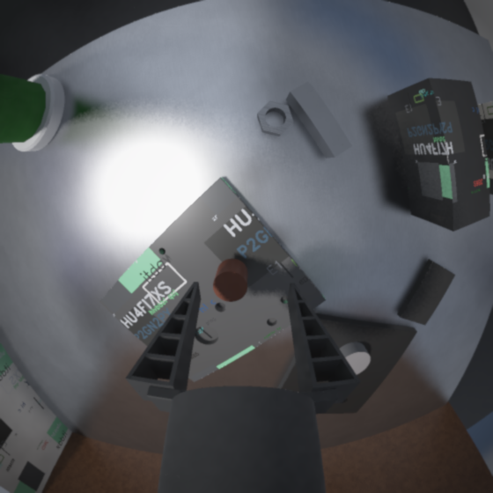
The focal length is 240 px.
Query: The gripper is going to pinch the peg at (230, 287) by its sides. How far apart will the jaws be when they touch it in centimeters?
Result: 3
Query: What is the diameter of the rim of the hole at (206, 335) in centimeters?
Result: 3
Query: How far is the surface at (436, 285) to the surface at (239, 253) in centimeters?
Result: 24
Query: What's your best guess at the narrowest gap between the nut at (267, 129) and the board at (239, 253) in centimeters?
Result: 5
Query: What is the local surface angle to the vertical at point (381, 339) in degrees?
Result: 90
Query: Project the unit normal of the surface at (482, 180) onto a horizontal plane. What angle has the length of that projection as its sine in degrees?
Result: 0
